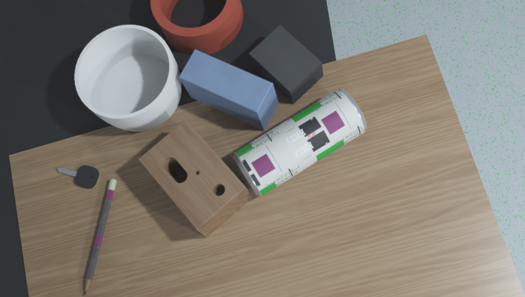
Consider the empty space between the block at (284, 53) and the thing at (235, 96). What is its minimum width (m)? 0.01 m
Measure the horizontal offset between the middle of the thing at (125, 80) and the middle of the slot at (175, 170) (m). 0.12 m
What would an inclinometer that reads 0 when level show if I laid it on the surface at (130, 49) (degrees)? 81°
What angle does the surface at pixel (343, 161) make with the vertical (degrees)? 90°
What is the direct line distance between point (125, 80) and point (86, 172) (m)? 0.11 m
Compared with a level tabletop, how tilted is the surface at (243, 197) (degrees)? 90°
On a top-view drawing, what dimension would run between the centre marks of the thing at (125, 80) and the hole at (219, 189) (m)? 0.16 m
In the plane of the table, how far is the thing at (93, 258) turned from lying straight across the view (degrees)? 80°
